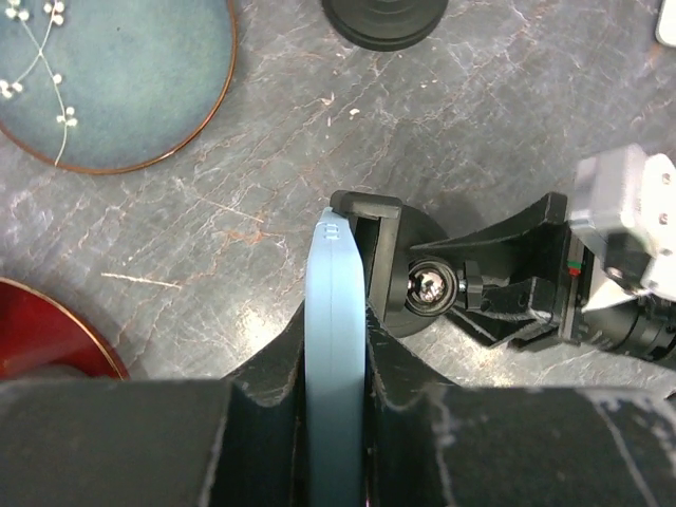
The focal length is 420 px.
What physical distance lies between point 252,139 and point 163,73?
0.09 metres

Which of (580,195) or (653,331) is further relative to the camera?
(653,331)

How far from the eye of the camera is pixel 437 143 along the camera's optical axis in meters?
0.36

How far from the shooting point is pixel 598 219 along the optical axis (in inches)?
6.56

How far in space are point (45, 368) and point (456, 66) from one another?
422mm

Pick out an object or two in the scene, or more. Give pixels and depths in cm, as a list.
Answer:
- slim light-blue phone (336,275): 8.8 cm
- black ball-jointed phone stand (364,211): 15.3 cm

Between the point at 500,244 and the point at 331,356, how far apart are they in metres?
0.21

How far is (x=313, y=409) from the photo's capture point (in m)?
0.08

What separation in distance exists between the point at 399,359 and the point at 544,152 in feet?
1.09

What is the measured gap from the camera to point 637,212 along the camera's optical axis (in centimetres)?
15.7

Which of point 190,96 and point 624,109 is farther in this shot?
point 624,109

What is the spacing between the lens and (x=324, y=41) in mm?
355

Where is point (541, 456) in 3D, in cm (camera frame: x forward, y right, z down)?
(3.1, 1.5, 1.5)

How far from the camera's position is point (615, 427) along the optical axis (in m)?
0.03

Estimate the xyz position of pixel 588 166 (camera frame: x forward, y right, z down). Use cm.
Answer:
(18.1, 10.8, -3.9)

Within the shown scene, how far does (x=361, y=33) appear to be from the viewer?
341 mm

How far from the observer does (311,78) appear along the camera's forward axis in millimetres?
354

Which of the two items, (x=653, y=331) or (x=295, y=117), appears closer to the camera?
(x=653, y=331)
